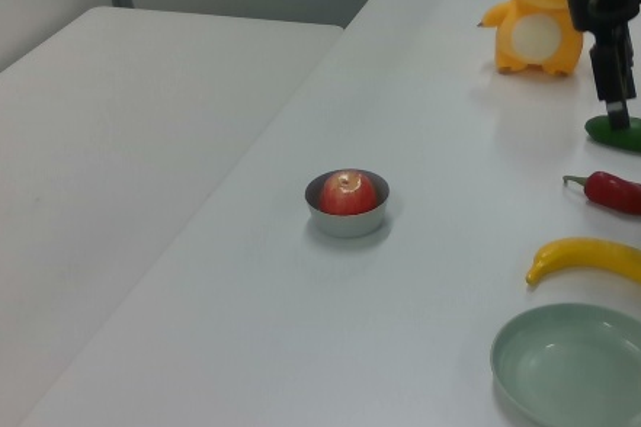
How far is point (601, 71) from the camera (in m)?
0.977
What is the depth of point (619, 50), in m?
1.005
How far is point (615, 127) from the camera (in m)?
1.024
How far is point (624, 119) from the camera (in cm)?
101.3
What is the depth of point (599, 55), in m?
0.972
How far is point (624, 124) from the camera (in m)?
1.013
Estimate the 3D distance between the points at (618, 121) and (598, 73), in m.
0.069
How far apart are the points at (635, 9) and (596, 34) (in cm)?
5.1
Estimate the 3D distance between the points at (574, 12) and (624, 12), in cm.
5.3
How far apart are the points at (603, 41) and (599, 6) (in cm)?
4.0
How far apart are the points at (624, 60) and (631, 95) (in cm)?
10.4
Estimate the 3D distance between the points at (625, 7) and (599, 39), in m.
0.043
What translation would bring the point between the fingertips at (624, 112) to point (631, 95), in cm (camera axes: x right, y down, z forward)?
1.9, -2.5, 3.1
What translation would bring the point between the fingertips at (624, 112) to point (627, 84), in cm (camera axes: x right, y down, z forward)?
1.2, -3.7, 2.6
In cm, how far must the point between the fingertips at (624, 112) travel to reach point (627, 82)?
4.9
